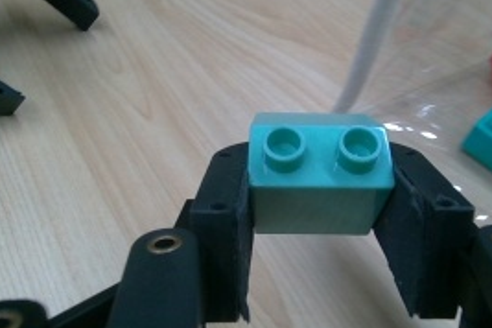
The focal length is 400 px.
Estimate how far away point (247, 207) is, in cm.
8.9
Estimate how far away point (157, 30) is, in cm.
29.7
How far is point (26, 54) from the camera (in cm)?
27.0
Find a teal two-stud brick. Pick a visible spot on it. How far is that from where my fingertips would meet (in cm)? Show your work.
Where the fingertips would meet: at (313, 169), depth ≈ 11.2 cm
Teal two-stud brick: at (319, 174), depth ≈ 9.1 cm
Forward = object depth - fingertip depth = 9.1 - 11.2 = -2.1 cm
Right of the fingertips ≈ 0.0 cm
Down from the fingertips ≈ 0.0 cm
Distance = sqrt(forward^2 + right^2 + down^2) = sqrt((-2.1)^2 + 0.0^2 + 0.0^2) = 2.1 cm
